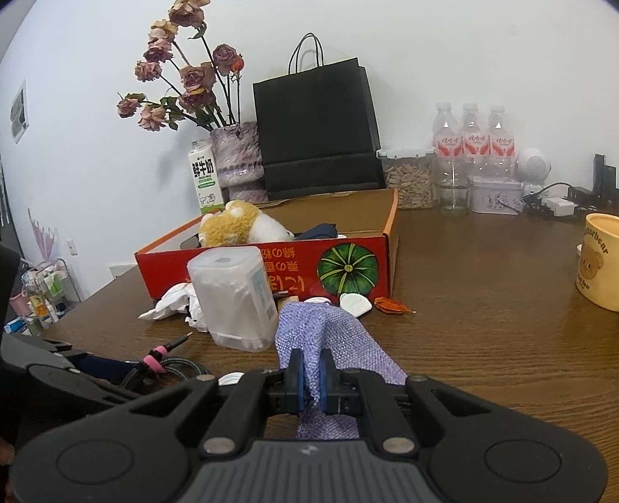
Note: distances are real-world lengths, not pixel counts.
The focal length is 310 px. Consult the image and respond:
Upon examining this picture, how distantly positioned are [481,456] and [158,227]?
115.2 centimetres

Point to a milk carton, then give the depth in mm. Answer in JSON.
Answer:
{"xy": [203, 181], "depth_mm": 761}

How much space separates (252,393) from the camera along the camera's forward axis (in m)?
0.08

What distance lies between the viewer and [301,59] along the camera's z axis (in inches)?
25.62

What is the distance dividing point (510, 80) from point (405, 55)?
24.8 centimetres

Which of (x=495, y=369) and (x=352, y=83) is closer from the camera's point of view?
(x=495, y=369)

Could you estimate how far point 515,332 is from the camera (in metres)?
0.21

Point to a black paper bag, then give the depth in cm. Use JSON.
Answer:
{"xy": [317, 127], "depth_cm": 60.2}

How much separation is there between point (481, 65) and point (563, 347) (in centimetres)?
62.9

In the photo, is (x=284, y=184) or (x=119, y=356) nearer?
(x=119, y=356)

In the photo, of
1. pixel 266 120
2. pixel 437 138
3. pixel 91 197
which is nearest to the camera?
pixel 437 138

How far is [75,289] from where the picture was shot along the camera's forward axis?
1484mm

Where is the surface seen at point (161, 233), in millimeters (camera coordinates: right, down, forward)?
(-542, -77, 1031)

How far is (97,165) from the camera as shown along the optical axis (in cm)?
103.1

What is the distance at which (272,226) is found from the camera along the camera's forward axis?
429 millimetres

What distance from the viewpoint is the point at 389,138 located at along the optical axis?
664 millimetres

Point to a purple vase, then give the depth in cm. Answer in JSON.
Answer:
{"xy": [237, 152], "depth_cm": 67.5}

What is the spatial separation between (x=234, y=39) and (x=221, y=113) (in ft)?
0.84

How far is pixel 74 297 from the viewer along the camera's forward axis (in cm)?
148.6

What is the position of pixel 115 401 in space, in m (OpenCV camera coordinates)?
(-0.096, 0.071, 0.114)
